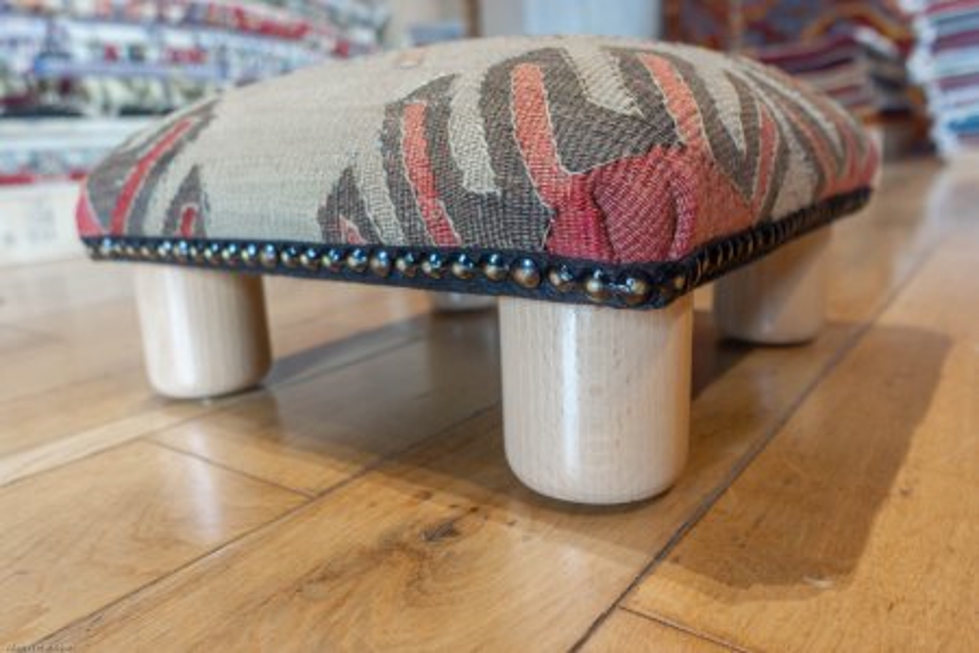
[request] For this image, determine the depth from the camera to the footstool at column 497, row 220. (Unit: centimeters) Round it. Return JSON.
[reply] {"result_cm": 63}
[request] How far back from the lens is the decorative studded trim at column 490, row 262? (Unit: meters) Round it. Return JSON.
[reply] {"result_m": 0.64}
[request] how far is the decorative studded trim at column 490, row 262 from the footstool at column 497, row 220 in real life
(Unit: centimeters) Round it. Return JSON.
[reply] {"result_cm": 2}
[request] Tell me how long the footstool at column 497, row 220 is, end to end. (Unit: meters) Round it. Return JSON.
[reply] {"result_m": 0.41}
